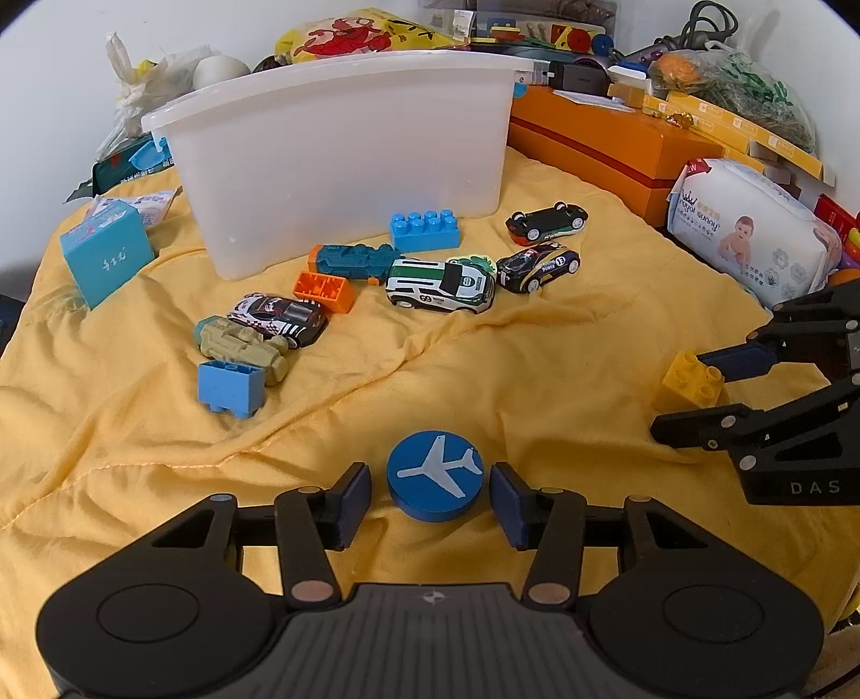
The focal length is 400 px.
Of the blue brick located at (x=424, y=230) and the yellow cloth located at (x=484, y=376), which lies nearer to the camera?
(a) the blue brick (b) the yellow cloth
(b)

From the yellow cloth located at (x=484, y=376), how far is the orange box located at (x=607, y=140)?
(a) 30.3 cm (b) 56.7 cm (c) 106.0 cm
(a)

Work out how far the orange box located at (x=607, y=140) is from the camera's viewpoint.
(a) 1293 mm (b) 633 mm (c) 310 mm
(c)

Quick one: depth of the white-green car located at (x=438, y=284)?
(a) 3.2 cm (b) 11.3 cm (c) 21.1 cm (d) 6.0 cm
(c)

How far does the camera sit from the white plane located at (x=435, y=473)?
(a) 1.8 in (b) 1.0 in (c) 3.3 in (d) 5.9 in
(d)

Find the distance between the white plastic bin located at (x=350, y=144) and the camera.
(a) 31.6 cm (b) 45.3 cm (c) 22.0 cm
(c)

